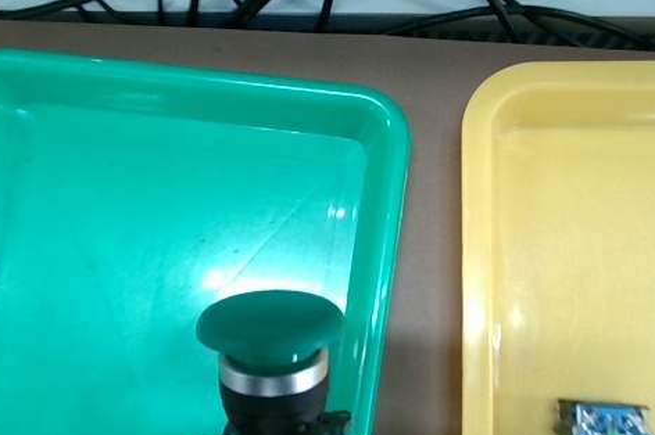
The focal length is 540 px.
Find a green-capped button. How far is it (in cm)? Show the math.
Location: (268, 331)
Edge pixels: (199, 340), (343, 320)
Size in the image = sqrt((343 - 199)**2 + (340 - 320)**2) = 145 px
Physical size ~ 3.8 cm
Depth = focal length * physical size / size in the image = 540 * 3.8 / 145 = 14.2 cm
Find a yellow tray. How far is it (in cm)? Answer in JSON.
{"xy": [611, 172], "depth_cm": 29.2}
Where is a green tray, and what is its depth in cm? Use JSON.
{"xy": [111, 197], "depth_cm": 30.6}
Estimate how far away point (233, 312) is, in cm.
14.6
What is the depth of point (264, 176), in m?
0.303
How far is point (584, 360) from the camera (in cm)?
28.4
